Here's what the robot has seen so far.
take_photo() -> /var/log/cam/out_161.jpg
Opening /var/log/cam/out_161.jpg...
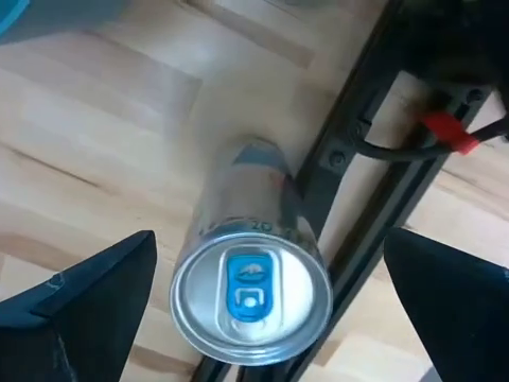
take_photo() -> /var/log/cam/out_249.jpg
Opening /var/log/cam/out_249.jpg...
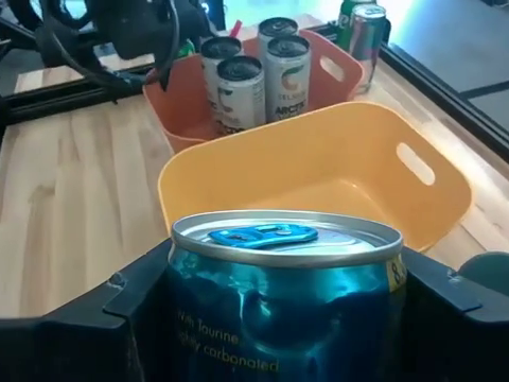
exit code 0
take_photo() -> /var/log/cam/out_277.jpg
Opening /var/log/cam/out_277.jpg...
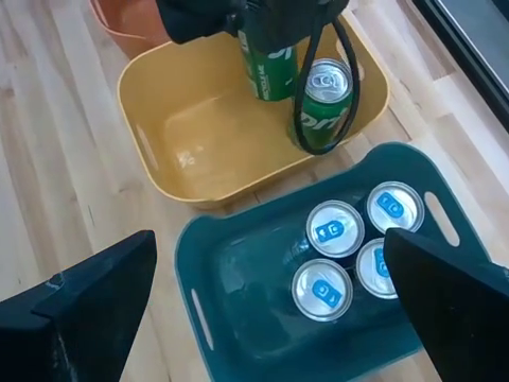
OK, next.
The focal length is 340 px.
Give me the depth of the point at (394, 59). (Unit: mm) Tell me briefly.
Estimated at 518 millimetres.
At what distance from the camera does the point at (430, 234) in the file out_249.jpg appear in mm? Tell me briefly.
358 millimetres.
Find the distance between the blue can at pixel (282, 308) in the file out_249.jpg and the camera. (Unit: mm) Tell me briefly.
About 66 millimetres from the camera.
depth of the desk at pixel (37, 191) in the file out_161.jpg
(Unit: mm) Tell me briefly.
Looks like 239 millimetres.
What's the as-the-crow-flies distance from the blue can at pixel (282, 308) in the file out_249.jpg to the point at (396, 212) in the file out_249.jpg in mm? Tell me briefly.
They're about 395 millimetres apart.
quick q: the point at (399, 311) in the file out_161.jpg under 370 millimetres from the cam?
yes
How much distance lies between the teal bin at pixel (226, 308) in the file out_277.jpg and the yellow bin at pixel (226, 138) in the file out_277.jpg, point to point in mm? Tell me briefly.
My estimate is 223 millimetres.
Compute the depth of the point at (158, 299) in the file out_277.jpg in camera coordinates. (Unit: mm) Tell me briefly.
It's 422 millimetres away.
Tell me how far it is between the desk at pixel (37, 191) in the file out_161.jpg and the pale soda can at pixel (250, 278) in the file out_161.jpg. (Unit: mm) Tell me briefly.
Around 204 millimetres.
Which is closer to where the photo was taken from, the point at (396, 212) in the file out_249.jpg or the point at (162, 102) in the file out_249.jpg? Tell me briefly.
That's the point at (396, 212) in the file out_249.jpg.
